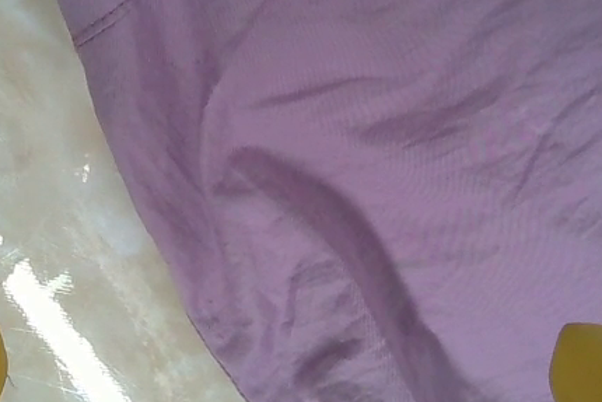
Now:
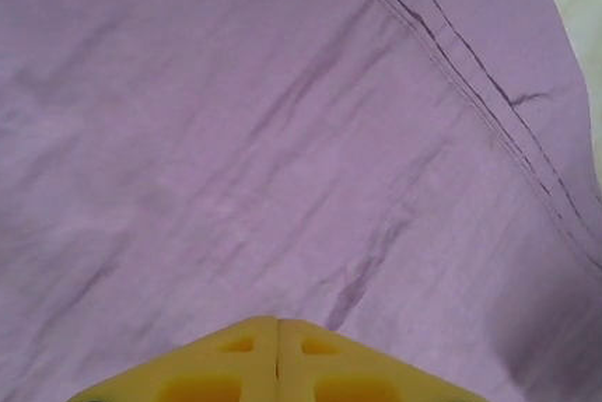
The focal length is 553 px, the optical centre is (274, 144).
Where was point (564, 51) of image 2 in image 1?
out of view
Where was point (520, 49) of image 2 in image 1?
out of view
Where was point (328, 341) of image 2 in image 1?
on the gripper
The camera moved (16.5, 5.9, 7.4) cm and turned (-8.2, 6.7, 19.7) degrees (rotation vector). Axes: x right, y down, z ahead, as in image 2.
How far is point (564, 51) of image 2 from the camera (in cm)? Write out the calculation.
In image 1: out of view, so can't triangulate
Depth ≈ 24.8 cm
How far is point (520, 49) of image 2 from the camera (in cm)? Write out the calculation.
In image 1: out of view, so can't triangulate
Depth ≈ 23.8 cm
